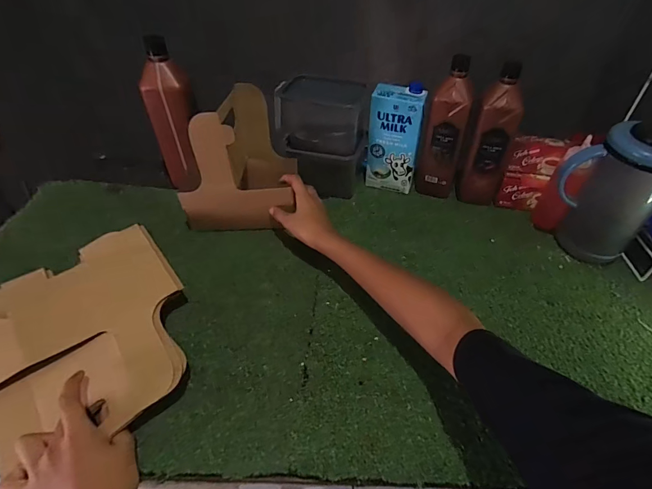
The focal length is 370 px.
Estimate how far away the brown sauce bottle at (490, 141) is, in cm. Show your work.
Endpoints: (516, 61), (473, 204)
Real span ≈ 28.1 cm
Span in pixels = sqrt((516 - 473)^2 + (204 - 61)^2) = 149 px
Distance from the camera = focal length * real span / span in pixels = 370 * 28.1 / 149 = 69.8 cm
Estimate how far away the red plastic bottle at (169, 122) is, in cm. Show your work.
Endpoints: (145, 35), (196, 187)
Real span ≈ 28.4 cm
Span in pixels = sqrt((196 - 145)^2 + (187 - 35)^2) = 160 px
Distance from the camera = focal length * real span / span in pixels = 370 * 28.4 / 160 = 65.7 cm
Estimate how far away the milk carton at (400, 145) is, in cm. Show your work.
Endpoints: (412, 82), (393, 191)
Real span ≈ 21.7 cm
Span in pixels = sqrt((412 - 393)^2 + (191 - 82)^2) = 111 px
Distance from the camera = focal length * real span / span in pixels = 370 * 21.7 / 111 = 72.3 cm
